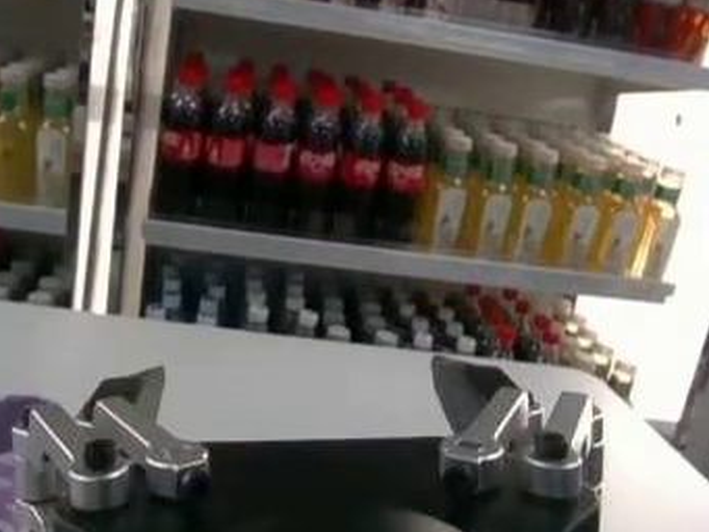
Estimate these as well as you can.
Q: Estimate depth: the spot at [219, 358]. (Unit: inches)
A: Maybe 19.9 inches.
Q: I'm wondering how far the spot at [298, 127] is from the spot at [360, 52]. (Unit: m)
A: Roughly 0.357 meters.
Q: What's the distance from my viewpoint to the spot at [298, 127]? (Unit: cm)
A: I'd estimate 107.2 centimeters.
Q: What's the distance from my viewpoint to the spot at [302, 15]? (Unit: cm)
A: It's 100.0 centimeters away.
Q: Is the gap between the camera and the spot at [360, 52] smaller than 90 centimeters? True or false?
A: false
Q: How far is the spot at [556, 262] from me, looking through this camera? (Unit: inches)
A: Depth: 46.3 inches.
